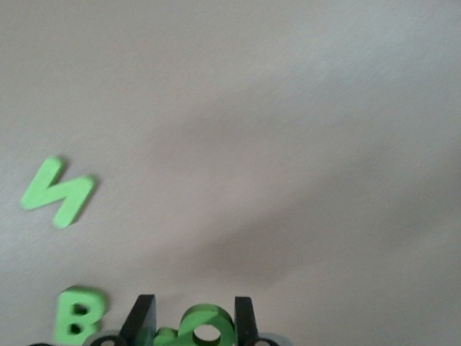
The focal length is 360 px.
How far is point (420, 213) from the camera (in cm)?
23.0
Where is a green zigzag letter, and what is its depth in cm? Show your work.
Location: (43, 192)
Edges: (34, 179), (82, 208)
Span in pixels = √((82 - 34)² + (208 - 179)²) = 56 px
Actual span ≈ 3.1 cm
Distance from the camera = focal length · actual span / span in pixels = 360 · 3.1 / 56 = 19.9 cm
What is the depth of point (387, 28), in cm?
22.0
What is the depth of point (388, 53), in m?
0.221
